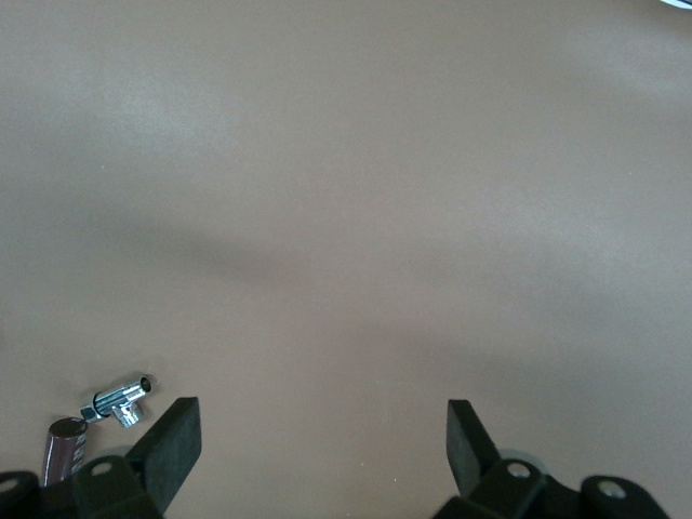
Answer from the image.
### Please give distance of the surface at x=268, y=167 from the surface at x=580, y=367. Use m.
~0.334 m

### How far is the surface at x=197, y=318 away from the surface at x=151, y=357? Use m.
~0.058 m

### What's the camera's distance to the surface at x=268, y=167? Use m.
~0.353 m

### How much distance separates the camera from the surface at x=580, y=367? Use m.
~0.385 m

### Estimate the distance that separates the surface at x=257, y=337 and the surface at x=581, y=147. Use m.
~0.324 m

